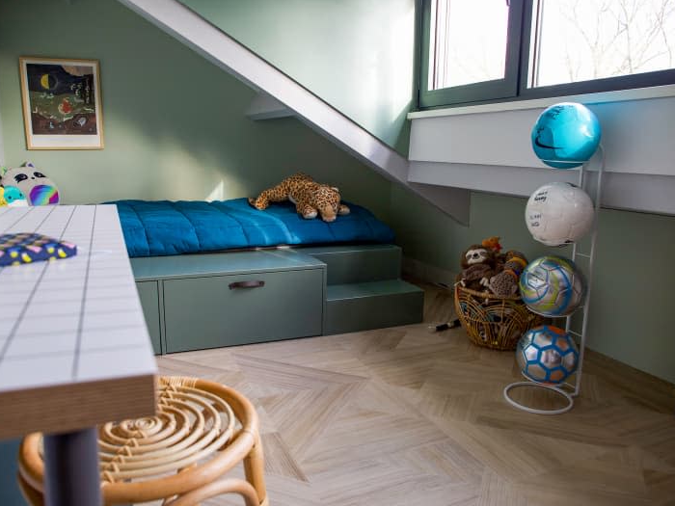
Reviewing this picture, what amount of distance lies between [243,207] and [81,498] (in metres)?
3.10

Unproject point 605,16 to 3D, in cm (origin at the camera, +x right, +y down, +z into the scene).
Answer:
(101, -89, 210)

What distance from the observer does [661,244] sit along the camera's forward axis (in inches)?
90.5

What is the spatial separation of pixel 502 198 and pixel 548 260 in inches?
46.6

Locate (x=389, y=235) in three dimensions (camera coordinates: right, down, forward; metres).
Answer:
(0.31, -0.10, 3.32)

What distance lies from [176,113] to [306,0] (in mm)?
1606

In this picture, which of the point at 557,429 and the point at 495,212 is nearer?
the point at 557,429

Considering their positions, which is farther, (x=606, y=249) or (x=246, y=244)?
(x=246, y=244)

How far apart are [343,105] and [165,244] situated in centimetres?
118

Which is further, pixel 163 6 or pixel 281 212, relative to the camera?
pixel 281 212

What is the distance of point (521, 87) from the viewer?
242cm

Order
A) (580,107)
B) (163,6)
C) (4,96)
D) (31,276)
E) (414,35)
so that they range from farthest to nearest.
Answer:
(4,96)
(414,35)
(163,6)
(580,107)
(31,276)

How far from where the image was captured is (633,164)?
6.11ft

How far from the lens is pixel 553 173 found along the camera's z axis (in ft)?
7.38

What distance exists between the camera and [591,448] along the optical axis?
1.83 meters

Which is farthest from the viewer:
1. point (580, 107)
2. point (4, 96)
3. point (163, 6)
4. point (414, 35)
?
point (4, 96)

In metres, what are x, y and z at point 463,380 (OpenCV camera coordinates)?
(0.53, 0.54, 2.34)

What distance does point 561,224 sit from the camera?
1.89m

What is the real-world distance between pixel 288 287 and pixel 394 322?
2.12 ft

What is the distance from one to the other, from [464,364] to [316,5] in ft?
6.20

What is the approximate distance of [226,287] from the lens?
2.57m

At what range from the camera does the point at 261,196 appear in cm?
357

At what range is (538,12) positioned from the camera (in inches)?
92.0
